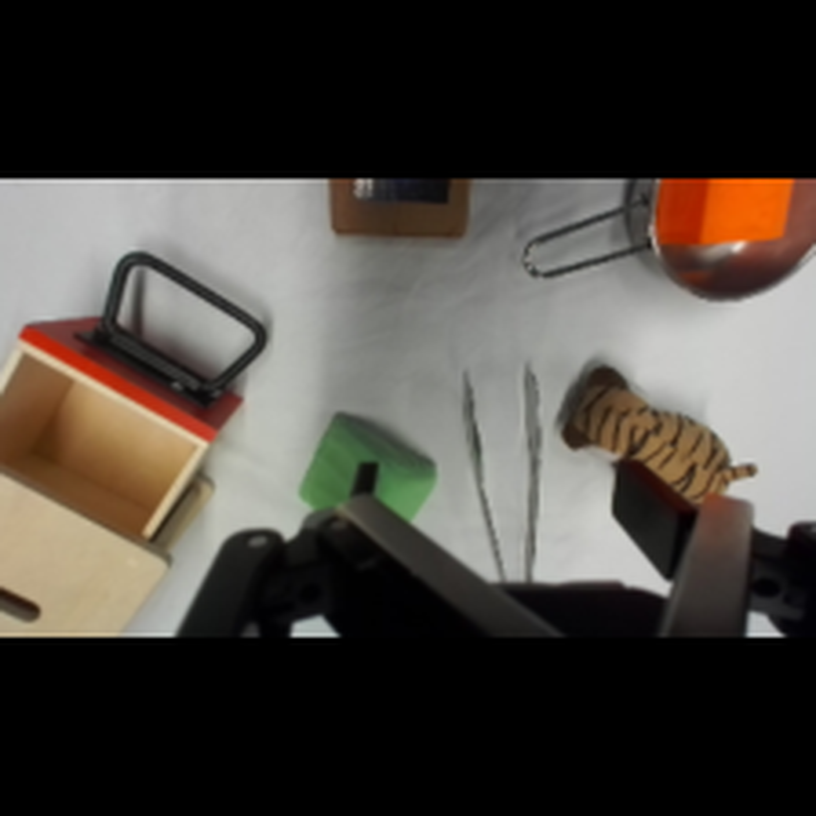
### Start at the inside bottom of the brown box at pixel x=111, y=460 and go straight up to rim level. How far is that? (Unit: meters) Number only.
0.090

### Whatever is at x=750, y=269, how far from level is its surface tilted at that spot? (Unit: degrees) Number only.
45

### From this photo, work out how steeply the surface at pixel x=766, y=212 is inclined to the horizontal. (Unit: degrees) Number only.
3

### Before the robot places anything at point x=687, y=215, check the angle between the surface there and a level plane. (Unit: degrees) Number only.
34

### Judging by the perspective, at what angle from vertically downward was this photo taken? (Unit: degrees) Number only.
19

